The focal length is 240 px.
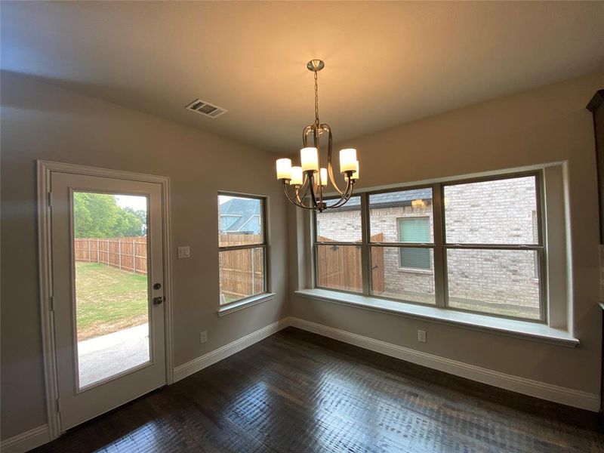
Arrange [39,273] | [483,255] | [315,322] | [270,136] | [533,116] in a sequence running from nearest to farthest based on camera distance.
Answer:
[39,273]
[533,116]
[483,255]
[270,136]
[315,322]

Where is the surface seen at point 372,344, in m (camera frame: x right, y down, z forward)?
(0.90, 1.50, 3.08)

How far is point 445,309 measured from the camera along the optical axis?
9.14ft

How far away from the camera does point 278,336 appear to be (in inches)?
139

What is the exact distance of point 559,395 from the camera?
2080 millimetres

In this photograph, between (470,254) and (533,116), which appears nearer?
(533,116)

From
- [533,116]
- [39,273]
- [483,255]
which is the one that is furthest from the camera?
[483,255]

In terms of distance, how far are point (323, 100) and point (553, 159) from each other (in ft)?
6.77

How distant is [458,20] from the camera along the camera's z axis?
4.57 ft

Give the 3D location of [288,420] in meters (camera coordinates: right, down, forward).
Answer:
(-0.11, 1.59, 1.98)

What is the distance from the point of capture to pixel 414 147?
9.14 ft

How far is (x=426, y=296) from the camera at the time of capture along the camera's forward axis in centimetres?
294

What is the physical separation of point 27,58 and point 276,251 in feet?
9.75

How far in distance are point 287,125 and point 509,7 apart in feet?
6.35

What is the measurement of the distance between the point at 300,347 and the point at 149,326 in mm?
1798

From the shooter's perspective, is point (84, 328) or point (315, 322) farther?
point (315, 322)

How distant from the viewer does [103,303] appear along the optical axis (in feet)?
6.98

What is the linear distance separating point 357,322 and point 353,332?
17cm

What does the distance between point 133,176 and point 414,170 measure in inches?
115

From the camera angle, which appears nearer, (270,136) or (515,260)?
(515,260)

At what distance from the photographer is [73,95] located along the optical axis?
78.0 inches

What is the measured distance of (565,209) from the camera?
2.14m

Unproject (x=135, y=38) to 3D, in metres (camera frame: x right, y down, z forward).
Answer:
(-0.99, -1.12, 1.45)
